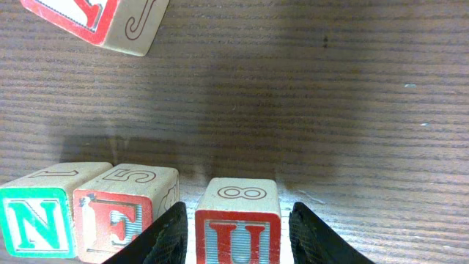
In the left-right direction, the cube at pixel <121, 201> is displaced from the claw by 40mm left.
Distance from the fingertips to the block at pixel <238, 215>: 16mm.
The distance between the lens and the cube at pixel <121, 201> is 85mm.
